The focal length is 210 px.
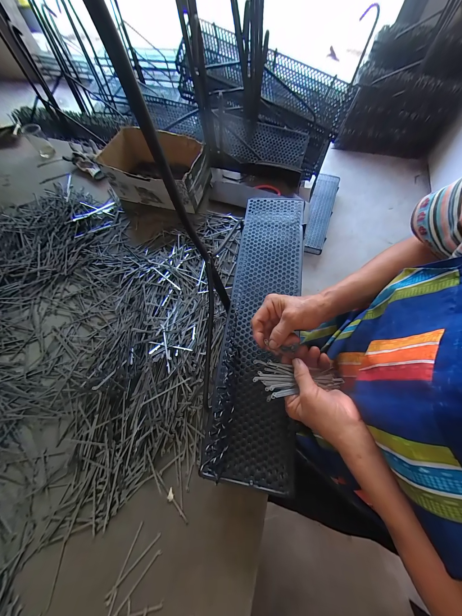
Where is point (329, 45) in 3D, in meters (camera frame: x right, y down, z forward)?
(0.837, -2.221, 1.753)

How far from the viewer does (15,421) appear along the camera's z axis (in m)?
0.422

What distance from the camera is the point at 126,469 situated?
0.390m

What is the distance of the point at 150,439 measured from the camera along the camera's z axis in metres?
0.395

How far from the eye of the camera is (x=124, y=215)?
668mm

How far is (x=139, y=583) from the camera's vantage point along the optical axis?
332 mm

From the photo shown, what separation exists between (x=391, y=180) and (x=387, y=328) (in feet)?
5.269

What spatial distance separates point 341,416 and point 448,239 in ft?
0.842

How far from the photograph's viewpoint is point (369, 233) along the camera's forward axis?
1.233 metres

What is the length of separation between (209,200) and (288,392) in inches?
22.97

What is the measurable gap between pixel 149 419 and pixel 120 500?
14.0 cm

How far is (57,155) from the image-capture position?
768mm

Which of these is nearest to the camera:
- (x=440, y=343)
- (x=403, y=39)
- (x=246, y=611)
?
(x=440, y=343)

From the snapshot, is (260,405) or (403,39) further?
(403,39)

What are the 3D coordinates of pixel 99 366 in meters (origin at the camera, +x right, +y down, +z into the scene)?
(-0.288, 0.127, 0.452)

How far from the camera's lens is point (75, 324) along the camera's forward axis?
20.24 inches

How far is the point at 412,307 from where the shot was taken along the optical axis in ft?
0.754

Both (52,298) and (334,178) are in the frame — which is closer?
(52,298)

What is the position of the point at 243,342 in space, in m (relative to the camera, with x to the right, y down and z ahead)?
(0.024, 0.065, 0.395)

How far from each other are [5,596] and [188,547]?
293 millimetres

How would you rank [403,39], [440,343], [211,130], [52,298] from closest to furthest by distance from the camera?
1. [440,343]
2. [52,298]
3. [211,130]
4. [403,39]

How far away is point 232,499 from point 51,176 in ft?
3.609
